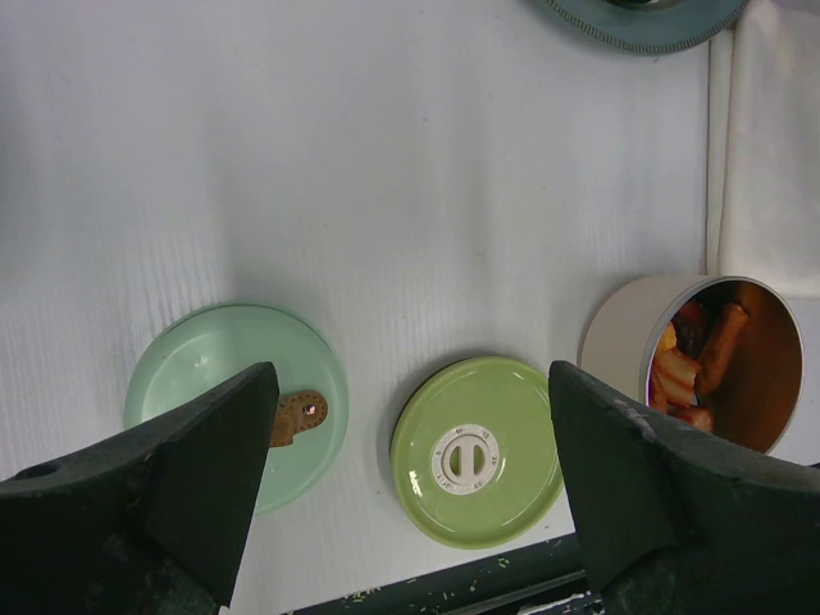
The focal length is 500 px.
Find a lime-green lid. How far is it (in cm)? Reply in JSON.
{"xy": [474, 454], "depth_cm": 29.3}
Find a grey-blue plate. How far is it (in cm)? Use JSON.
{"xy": [661, 26], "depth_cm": 29.8}
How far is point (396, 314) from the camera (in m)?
0.283
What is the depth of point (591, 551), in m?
0.113
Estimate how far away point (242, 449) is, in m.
0.120
